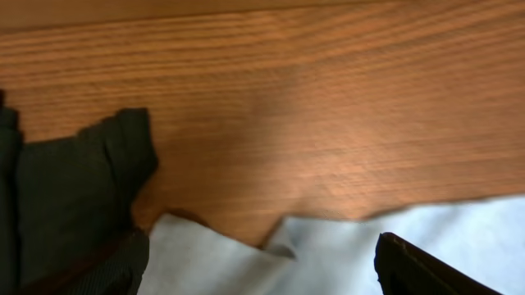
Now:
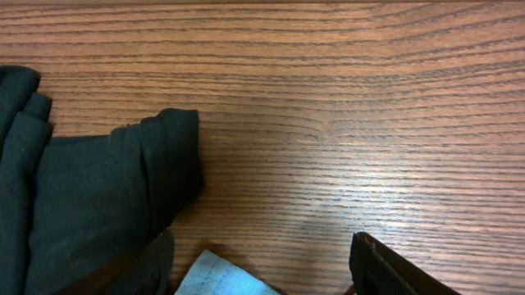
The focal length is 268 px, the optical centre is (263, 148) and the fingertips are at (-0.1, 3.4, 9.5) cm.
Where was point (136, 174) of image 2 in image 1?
[102, 161]
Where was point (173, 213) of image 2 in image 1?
[135, 188]
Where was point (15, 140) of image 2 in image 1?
out of view
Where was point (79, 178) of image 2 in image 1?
[54, 172]
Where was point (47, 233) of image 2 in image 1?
[32, 220]
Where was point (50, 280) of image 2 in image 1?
[41, 256]
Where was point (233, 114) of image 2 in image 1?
[176, 108]
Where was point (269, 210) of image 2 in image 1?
[217, 178]
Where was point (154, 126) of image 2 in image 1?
[112, 124]
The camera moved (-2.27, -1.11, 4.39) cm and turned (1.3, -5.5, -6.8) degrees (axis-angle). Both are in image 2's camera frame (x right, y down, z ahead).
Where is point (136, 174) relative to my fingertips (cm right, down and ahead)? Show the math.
In image 1: (102, 161)
Lens distortion: small
With the camera's turn undone = (102, 161) rotated by (-1.3, 5.5, 6.8) degrees = (134, 150)
Shift in y = 150 − 174 = -24 px
Pixels from centre = 150 − 148 = 2 px
Depth = (focal length × move down − pixels from centre × move ahead) ÷ shift = (268 × (-1.11) − 2 × 4.39) ÷ (-24) = (-297.48 − 8.78) ÷ (-24) = -306.26 ÷ (-24) = 12.8 cm
Right of the camera = (x − centre x) × depth ÷ focal length = (136 − 263) × 12.8 ÷ 268 = -6.1 cm
Down from the camera = (y − centre y) × depth ÷ focal length = (174 − 148) × 12.8 ÷ 268 = 1.2 cm
Offset = (right, down, depth) − fingertips = (-6.1, 1.2, 12.8) − (-0.1, 3.4, 9.5) = (-6.0, -2.2, 3.3) cm
Between the fingers? no
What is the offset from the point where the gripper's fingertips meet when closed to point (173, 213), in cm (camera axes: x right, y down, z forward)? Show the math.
In image 1: (135, 188)
Lens distortion: small
With the camera's turn undone = (135, 188) rotated by (-1.3, 5.5, 6.8) degrees = (161, 179)
Shift in y = 179 − 213 = -34 px
Pixels from centre = 179 − 148 = 31 px
Depth = (focal length × move down − pixels from centre × move ahead) ÷ shift = (268 × (-1.11) − 31 × 4.39) ÷ (-34) = (-297.48 − 136.09) ÷ (-34) = -433.57 ÷ (-34) = 12.8 cm
Right of the camera = (x − centre x) × depth ÷ focal length = (173 − 263) × 12.8 ÷ 268 = -4.3 cm
Down from the camera = (y − centre y) × depth ÷ focal length = (213 − 148) × 12.8 ÷ 268 = 3.1 cm
Offset = (right, down, depth) − fingertips = (-4.3, 3.1, 12.8) − (-0.1, 3.4, 9.5) = (-4.2, -0.3, 3.3) cm
Between the fingers? no
